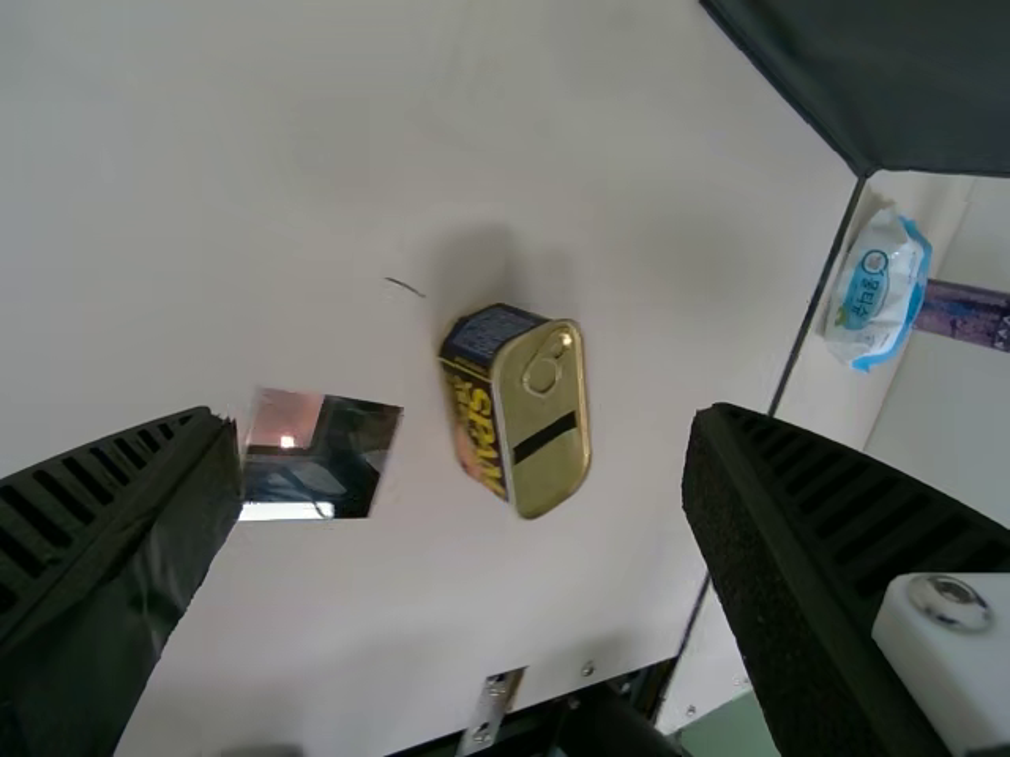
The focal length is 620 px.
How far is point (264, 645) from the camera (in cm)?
28.9
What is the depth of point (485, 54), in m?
0.263
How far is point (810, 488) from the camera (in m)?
0.088
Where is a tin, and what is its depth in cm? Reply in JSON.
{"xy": [513, 366], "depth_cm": 26.9}
